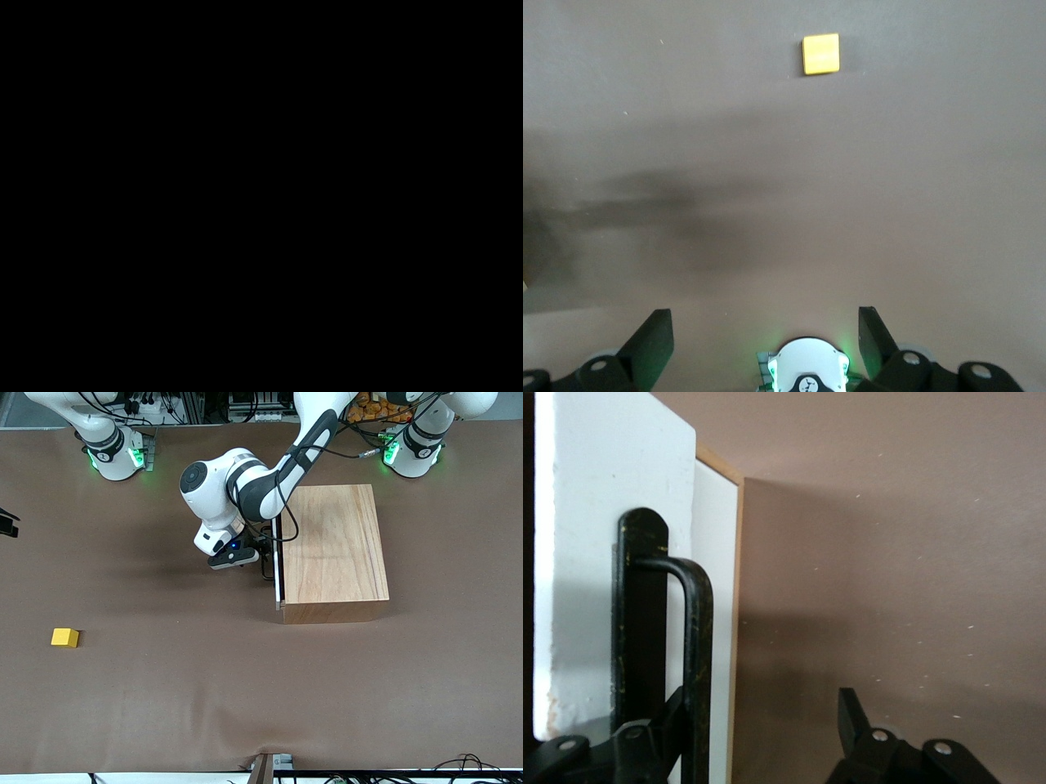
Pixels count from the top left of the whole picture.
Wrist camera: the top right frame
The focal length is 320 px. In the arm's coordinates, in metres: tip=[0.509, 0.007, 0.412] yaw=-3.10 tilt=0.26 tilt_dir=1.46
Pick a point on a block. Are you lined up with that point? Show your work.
Block: at (821, 54)
Going straight down, the gripper lands at: (786, 145)
Offset right in the image ≈ 0.055 m
Offset up in the image ≈ 0.143 m
Image right, in the arm's axes = (cos(yaw), sin(yaw)) = (cos(-3.10), sin(-3.10)) = (-0.999, -0.042)
Image up, in the arm's axes = (-sin(yaw), cos(yaw)) = (0.042, -0.999)
Move = offset right · image right + offset up · image up = 0.055 · (-0.999, -0.042) + 0.143 · (0.042, -0.999) = (-0.049, -0.145) m
Target = tip + move = (0.509, 0.007) + (-0.049, -0.145) = (0.460, -0.138) m
Distance to move = √((-0.049)² + (-0.145)²) = 0.153 m
Lined up (within 0.02 m)? 0.153 ≥ 0.02, so no
